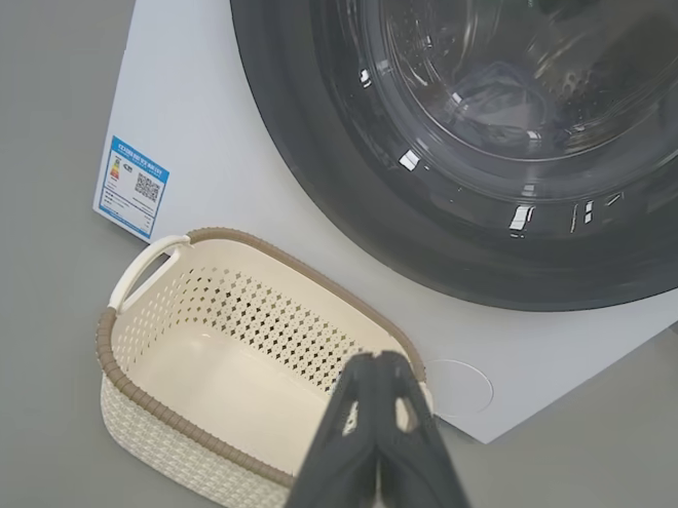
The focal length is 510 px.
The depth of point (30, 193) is 602 mm.
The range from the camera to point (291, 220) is 519 mm.
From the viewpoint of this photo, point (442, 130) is 452 mm away.
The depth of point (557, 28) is 402 mm.
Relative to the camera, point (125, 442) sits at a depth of 416 mm.
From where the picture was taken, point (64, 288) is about 546 mm away.
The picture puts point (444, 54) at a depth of 438 mm.
